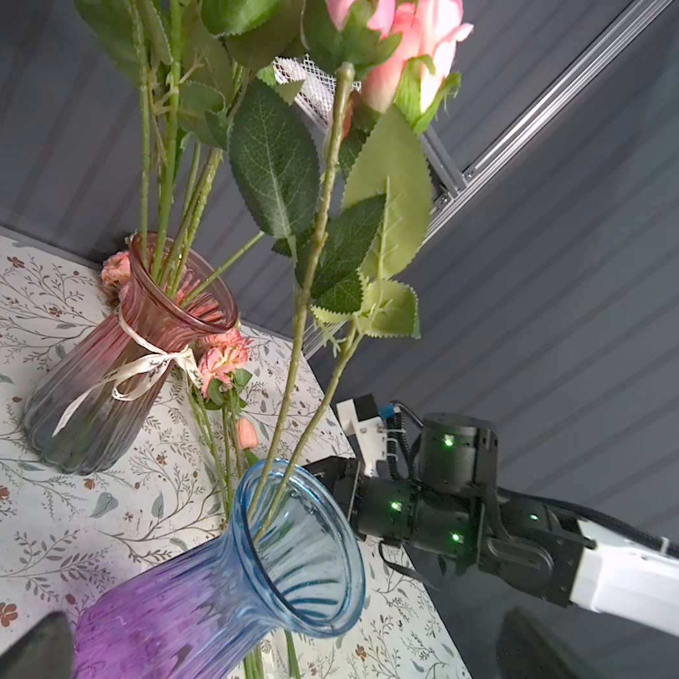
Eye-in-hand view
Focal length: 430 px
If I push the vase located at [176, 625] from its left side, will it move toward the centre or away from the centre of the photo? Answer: Toward the centre
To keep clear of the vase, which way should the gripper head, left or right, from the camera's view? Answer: Right
